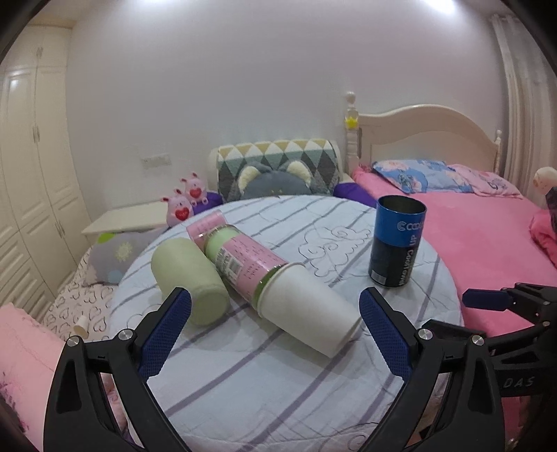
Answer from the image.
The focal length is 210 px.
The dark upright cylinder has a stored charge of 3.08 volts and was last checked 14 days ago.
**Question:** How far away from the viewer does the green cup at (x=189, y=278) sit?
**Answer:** Maybe 21.2 centimeters.

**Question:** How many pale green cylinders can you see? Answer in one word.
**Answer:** One

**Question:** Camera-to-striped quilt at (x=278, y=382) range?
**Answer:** That's 15.9 centimeters.

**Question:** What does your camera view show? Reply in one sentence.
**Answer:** Several coloured cylinders rest on a pale tabletop in a bedroom, with black gripper parts in the foreground and beds with pink bedding and plush toys around the table.

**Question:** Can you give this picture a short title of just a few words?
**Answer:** Coloured cylinders in a bedroom

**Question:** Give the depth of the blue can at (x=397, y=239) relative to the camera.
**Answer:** I'd say 21.7 centimeters.

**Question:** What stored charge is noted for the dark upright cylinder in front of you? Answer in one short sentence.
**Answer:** Its stored charge is 3.08 volts.

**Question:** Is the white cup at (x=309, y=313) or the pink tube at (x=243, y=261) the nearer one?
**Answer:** The closer one is the white cup.

